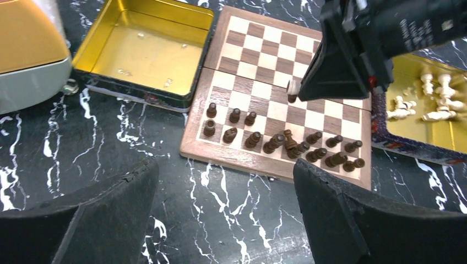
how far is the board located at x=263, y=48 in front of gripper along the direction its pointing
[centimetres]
Approx. 29.5 centimetres.
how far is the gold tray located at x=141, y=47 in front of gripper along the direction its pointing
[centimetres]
Approx. 29.1 centimetres.
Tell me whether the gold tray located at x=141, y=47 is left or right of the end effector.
I'd say left.
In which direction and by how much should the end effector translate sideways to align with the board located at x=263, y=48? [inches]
Around 2.4 inches right.
